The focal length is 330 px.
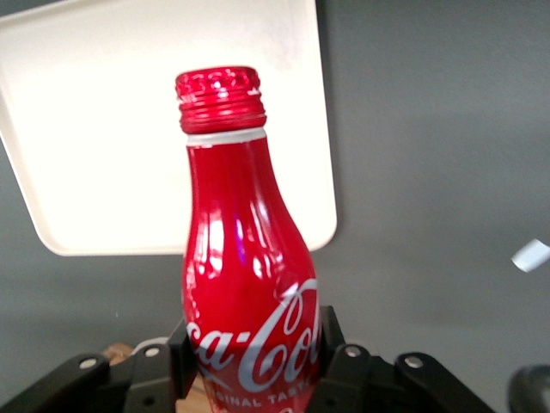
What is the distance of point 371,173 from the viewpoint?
0.308 metres

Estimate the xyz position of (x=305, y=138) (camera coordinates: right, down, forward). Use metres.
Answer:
(0.025, -0.064, 0.309)

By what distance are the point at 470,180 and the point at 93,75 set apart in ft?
1.245

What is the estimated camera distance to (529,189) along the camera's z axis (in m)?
0.282

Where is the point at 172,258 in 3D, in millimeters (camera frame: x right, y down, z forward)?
(-125, 61, 388)

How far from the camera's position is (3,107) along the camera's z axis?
0.373 meters

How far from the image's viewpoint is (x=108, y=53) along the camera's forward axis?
32.6 centimetres

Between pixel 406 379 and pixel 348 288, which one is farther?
pixel 348 288

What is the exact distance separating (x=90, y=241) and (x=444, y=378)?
0.421m

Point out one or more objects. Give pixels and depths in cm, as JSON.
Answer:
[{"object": "tray", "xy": [95, 129], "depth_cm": 35.6}, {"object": "bottle", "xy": [245, 268], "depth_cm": 9.8}]

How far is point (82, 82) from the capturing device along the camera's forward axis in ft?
1.122

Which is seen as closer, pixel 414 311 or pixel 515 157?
pixel 515 157

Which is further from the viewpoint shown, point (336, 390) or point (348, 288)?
point (348, 288)

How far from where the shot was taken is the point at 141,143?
349 millimetres

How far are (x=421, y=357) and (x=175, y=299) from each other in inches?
14.10

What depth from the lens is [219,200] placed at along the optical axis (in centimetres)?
9.9

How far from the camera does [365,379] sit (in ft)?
0.296
